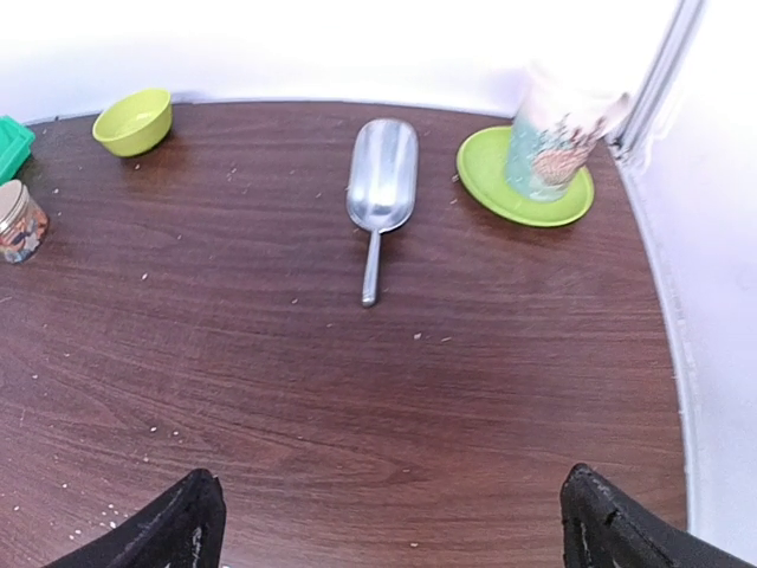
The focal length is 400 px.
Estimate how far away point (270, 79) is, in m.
0.482
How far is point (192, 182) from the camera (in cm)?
40.9
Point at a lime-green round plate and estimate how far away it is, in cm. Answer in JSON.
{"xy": [491, 195], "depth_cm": 39.4}
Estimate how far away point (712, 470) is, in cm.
26.7
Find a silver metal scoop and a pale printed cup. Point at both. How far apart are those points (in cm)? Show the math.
Silver metal scoop: pixel (381, 189), depth ≈ 34.9 cm
Pale printed cup: pixel (550, 142), depth ≈ 32.3 cm
Offset in the image plane ≈ 15.7 cm
Depth offset = 34.9 - 32.3 = 2.6 cm
Total distance = √(offset in the image plane² + depth offset²) = √(15.7² + 2.6²) = 15.9 cm
